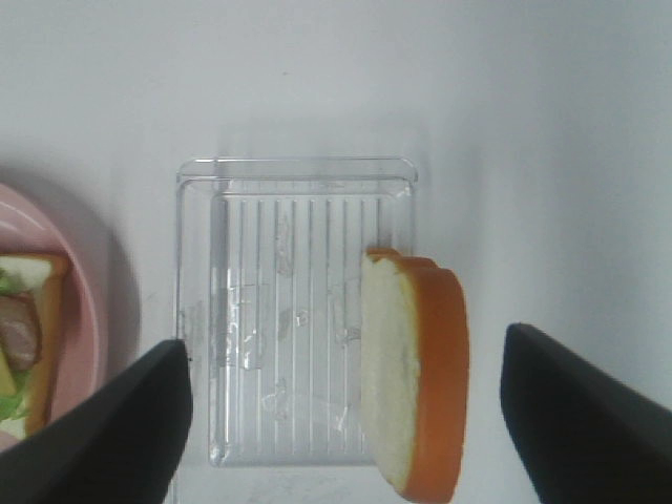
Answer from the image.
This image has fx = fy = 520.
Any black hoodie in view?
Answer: no
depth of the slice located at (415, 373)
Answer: 20.5 centimetres
